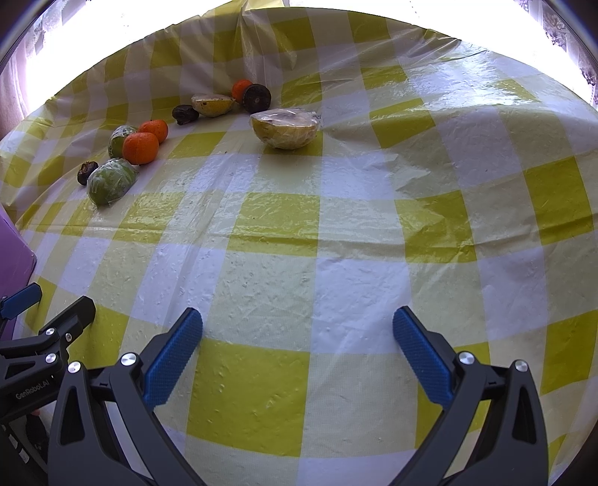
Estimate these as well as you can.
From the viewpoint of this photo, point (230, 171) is 0.19 meters away.
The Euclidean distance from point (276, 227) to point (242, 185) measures 0.05 meters.
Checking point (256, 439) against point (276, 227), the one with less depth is point (256, 439).
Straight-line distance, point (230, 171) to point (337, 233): 0.11 meters.
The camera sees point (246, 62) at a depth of 0.25 meters.
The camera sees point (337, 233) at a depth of 0.15 meters.
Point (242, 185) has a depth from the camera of 0.18 meters.
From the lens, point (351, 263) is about 0.14 meters away.
